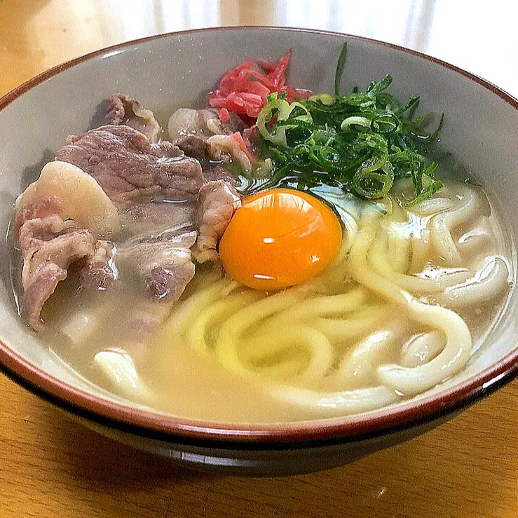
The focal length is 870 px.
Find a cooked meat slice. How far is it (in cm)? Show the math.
Pixel: (133, 166)
Edges: (62, 148), (200, 184)
Span in the image = √((200 - 62)² + (184 - 148)²) = 143 px
Physical span ≈ 4.9 cm
Distance from the camera = focal length · physical span / span in the image = 870 · 4.9 / 143 = 29.8 cm
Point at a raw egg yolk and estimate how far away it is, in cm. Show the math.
Pixel: (280, 239)
Edges: (221, 259), (338, 221)
Span in the image = √((338 - 221)² + (259 - 221)²) = 123 px
Physical span ≈ 4.0 cm
Distance from the camera = focal length · physical span / span in the image = 870 · 4.0 / 123 = 28.3 cm
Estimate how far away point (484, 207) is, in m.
0.300
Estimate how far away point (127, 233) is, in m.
0.290
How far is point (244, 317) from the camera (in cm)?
26.9
